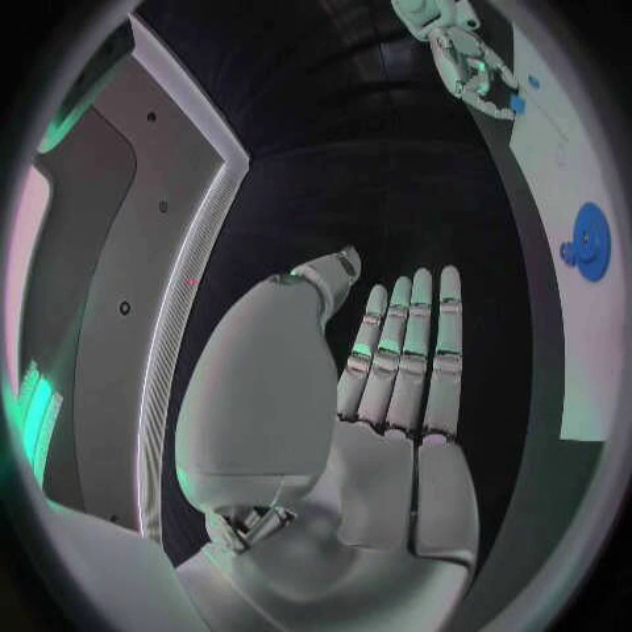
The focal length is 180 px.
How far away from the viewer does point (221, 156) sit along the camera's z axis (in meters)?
1.167
